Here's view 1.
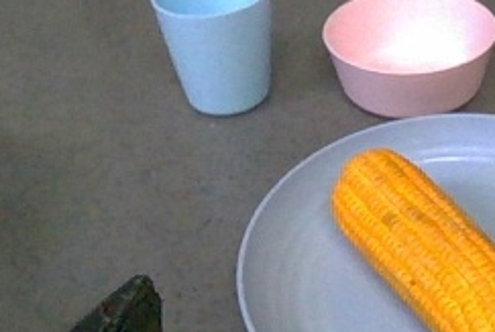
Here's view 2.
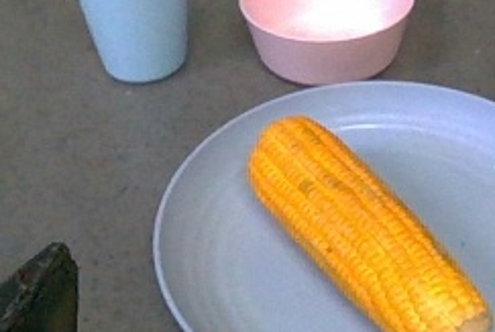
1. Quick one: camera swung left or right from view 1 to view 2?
right
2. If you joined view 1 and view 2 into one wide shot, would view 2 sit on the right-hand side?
yes
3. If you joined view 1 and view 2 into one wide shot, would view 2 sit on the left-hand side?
no
